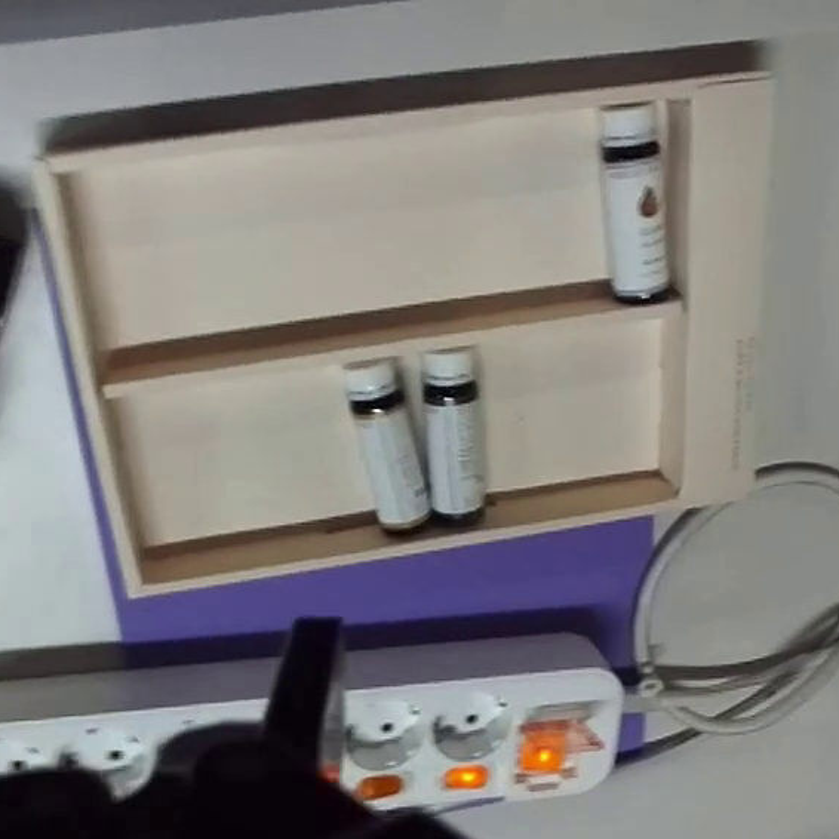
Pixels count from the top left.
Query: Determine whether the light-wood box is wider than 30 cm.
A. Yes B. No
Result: B
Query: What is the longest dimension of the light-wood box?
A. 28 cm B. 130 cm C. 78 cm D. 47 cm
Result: A
